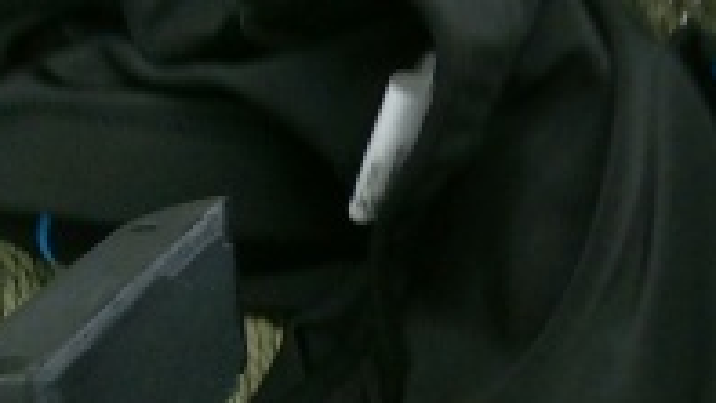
Relative to the camera, the surface at (227, 161) sits at a depth of 18.0 cm.
Between the surface at (543, 125) and the surface at (49, 343), the nearer to the camera turns out to be the surface at (49, 343).
The z-distance from the camera to the surface at (496, 183) is 15.5 cm.
The estimated depth of the surface at (714, 364) from the camera is 13.5 cm.
The camera's distance to the surface at (674, 208) comes out to 14.4 cm.
The camera is separated from the surface at (634, 281) by 13.9 cm.
